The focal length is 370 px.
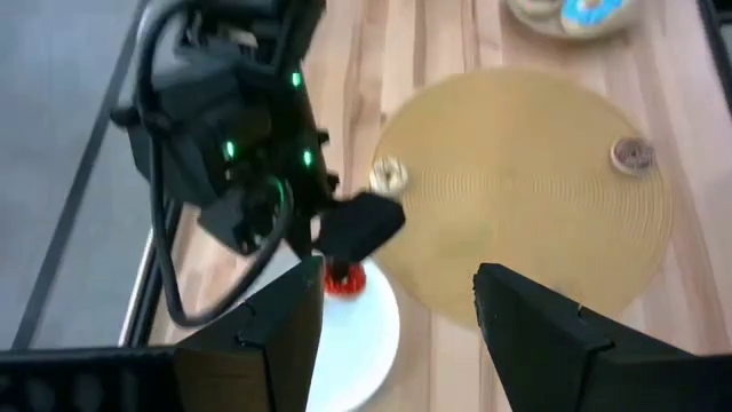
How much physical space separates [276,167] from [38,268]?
71.71 inches

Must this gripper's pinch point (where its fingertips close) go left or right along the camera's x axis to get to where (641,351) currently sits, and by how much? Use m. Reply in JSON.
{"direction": "right", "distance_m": 0.033}

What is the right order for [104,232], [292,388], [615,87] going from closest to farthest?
[292,388] < [615,87] < [104,232]

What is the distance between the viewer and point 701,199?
1.430 ft

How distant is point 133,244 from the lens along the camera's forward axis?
4.909ft

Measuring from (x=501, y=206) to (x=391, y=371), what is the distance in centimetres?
23.8

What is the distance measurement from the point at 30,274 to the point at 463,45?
1885mm

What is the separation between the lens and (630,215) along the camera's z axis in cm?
44.0

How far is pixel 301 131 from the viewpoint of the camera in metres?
0.277

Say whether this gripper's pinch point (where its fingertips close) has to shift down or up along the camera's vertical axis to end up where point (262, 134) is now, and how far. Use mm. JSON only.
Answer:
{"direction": "up", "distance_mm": 67}

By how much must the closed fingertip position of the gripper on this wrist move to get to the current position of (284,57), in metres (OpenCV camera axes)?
(-0.061, -0.110, 0.113)

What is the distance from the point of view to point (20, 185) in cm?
168.0

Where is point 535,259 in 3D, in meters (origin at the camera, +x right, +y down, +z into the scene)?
(0.197, 0.058, 0.436)

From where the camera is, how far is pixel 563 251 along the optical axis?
17.14 inches

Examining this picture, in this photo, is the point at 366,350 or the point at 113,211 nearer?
the point at 366,350

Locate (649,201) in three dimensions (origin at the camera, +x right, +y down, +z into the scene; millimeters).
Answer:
(338, -9, 442)

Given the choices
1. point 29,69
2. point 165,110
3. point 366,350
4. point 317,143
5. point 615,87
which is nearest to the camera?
point 165,110

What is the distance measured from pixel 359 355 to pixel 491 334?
0.357 meters

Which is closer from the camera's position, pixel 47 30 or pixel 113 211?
pixel 113 211

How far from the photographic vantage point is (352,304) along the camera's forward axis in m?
0.443

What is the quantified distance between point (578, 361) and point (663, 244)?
47.3 centimetres

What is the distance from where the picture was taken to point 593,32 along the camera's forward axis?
0.500 m

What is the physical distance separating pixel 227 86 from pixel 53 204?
1.927m

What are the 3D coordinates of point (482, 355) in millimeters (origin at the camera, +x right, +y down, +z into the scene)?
(125, 161, 409)

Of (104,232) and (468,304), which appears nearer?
(468,304)

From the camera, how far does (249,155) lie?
239 millimetres

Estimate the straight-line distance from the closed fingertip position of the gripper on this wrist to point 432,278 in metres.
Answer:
0.347
